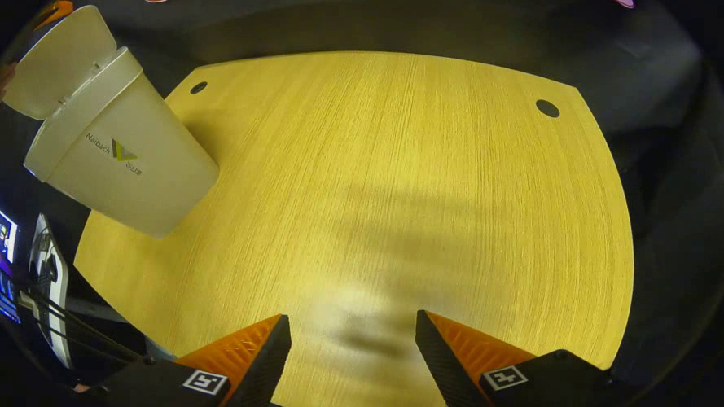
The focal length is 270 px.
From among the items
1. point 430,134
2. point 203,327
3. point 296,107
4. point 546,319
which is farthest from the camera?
point 296,107

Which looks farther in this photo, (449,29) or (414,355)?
(449,29)

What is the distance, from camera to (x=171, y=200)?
0.321m

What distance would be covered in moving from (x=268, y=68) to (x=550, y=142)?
24.87 inches

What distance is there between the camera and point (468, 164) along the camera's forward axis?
0.355m

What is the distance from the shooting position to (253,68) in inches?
21.11

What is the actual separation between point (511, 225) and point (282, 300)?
1.028 ft

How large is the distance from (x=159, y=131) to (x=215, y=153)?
17.2 centimetres

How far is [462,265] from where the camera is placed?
0.289 meters

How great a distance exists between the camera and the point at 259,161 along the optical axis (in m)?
0.394

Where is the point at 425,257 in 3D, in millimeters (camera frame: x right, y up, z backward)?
(76, -73, -299)

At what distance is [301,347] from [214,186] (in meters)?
0.308

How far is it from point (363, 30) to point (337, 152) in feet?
1.126

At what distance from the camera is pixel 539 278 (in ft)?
0.870

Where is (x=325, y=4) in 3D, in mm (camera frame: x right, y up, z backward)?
(-70, 458, -378)

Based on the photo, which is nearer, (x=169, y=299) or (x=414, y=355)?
(x=414, y=355)

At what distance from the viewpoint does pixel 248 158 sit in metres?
0.400

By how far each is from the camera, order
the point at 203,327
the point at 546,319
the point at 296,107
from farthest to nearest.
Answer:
the point at 296,107
the point at 203,327
the point at 546,319

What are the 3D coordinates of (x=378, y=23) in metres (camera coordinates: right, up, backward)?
(0.038, 0.424, -0.420)

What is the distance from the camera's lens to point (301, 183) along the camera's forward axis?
0.365 metres

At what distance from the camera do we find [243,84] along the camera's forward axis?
507mm

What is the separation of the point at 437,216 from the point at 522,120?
0.925 feet

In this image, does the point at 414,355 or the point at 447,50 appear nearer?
the point at 414,355
